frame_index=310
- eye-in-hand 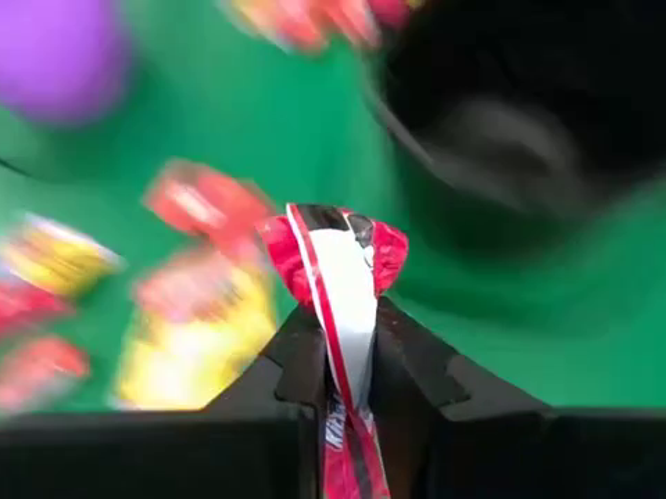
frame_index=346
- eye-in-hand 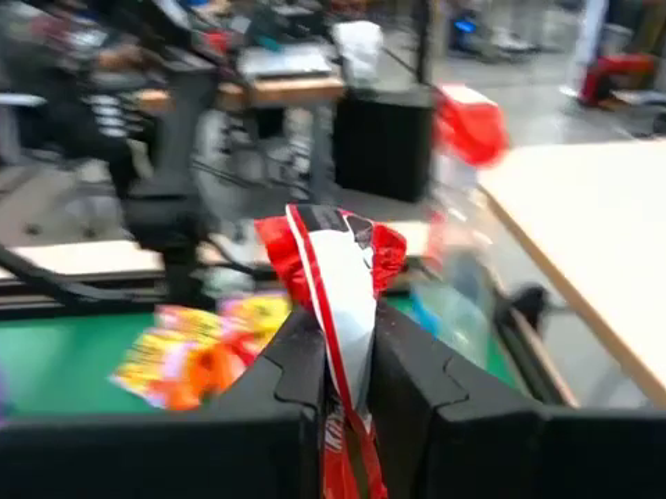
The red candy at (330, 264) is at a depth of 0.096 meters.
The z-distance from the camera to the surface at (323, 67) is 1.989 meters.
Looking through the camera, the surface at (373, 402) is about 0.091 meters away.
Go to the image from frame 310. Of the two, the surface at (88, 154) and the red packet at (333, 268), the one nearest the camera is the red packet at (333, 268).
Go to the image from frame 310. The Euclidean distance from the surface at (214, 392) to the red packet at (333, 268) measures 0.240 meters.
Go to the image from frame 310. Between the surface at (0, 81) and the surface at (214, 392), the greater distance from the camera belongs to the surface at (0, 81).
